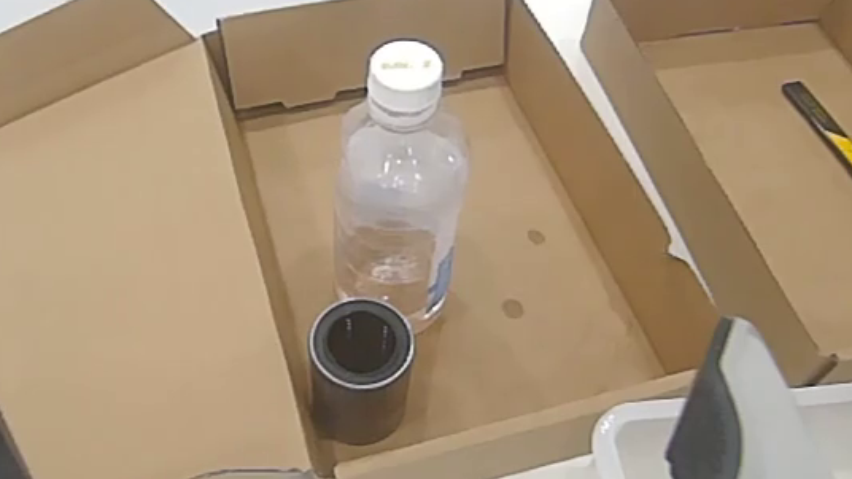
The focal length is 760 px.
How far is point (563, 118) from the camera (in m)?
0.49
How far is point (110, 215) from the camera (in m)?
0.44
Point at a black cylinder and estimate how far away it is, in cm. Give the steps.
Location: (363, 346)
Opposite edges: (310, 372), (409, 372)
Apparent span = 409 − 310 = 99 px
Actual span ≈ 4.6 cm
Depth = focal length × actual span / apparent span = 760 × 4.6 / 99 = 35.3 cm
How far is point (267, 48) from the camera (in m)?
0.52
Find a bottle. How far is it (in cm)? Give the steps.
Location: (404, 164)
Opposite edges: (337, 176), (465, 190)
Apparent span = √((465 − 337)² + (190 − 176)²) = 129 px
Actual span ≈ 5.9 cm
Depth = focal length × actual span / apparent span = 760 × 5.9 / 129 = 34.8 cm
